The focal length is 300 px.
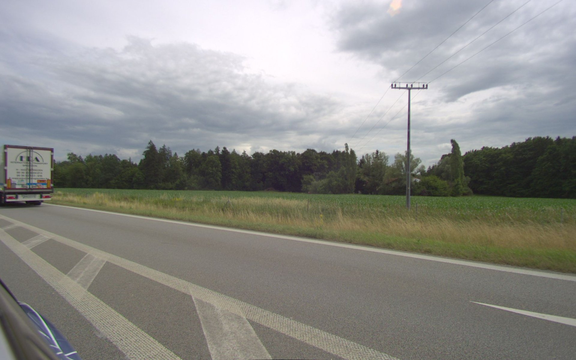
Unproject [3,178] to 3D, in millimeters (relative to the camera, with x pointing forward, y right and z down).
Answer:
(18913, -17715, -34)

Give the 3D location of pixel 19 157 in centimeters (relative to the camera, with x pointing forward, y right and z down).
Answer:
(1821, -1606, -127)

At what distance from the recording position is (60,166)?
64.6 ft

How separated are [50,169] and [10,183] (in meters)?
2.19

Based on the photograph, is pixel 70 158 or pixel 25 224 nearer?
pixel 25 224

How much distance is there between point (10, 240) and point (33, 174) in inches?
538

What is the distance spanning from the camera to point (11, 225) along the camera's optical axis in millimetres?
11353

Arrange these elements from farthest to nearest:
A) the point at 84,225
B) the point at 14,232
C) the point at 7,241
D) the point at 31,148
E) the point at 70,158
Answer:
the point at 70,158 > the point at 31,148 > the point at 84,225 > the point at 14,232 > the point at 7,241

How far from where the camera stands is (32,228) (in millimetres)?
10384

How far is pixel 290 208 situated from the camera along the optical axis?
19199mm

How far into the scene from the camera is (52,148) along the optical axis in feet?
64.0

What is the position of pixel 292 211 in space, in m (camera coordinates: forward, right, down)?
(18.73, 0.59, 1.98)

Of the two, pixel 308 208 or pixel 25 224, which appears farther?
pixel 308 208

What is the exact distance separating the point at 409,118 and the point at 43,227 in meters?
27.6

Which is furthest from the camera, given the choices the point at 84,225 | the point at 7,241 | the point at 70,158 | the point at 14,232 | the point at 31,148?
the point at 70,158

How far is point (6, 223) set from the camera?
1192cm

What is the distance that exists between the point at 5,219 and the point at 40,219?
56.6 inches

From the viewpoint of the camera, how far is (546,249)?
7.33 m

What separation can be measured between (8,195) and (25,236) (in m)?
15.0

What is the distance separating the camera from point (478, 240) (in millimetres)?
8061

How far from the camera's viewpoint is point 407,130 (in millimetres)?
27869

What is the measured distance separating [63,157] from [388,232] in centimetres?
2073
